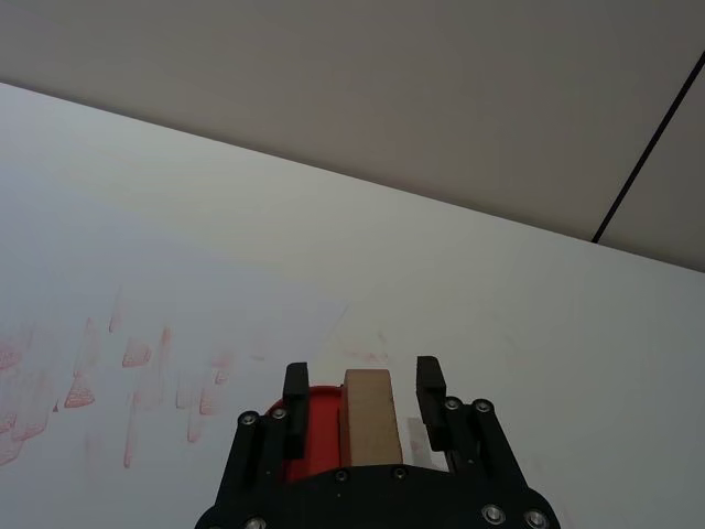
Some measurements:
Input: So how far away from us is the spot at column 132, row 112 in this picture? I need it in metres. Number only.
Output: 0.430
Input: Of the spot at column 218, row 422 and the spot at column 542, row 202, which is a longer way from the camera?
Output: spot at column 542, row 202
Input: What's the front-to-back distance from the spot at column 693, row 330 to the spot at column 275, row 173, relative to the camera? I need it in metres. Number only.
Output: 0.080
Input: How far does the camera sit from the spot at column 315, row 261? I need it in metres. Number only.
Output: 0.303
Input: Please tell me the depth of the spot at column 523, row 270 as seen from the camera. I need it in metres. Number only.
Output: 0.322
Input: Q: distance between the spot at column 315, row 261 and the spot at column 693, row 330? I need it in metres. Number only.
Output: 0.266
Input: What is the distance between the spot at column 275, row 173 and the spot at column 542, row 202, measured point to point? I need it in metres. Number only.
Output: 0.226
